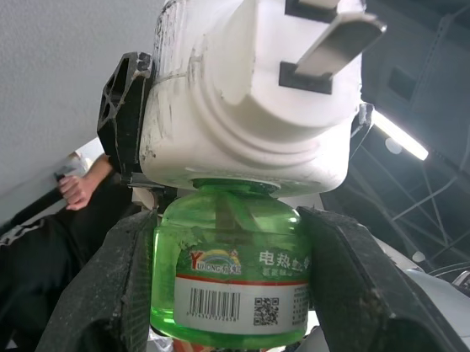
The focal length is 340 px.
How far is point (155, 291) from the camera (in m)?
0.088
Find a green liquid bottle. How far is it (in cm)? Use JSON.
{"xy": [232, 265], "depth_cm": 7.8}
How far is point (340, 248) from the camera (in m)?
0.072
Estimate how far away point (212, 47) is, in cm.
7.6
